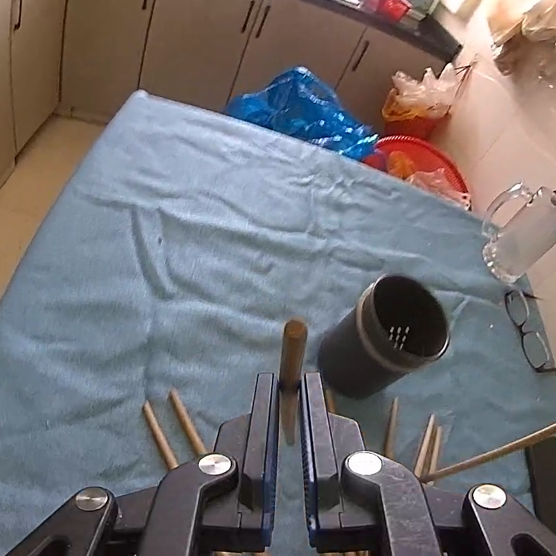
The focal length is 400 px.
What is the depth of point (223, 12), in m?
1.126
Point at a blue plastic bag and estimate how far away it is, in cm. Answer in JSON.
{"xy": [298, 103], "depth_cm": 86.4}
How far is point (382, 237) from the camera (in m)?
0.520
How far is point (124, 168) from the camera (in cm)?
42.2
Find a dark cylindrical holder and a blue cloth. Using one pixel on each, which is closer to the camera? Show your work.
Dark cylindrical holder: pixel (392, 307), depth ≈ 34.6 cm
Blue cloth: pixel (196, 231), depth ≈ 40.8 cm
Depths: 34.6 < 40.8
Answer: dark cylindrical holder
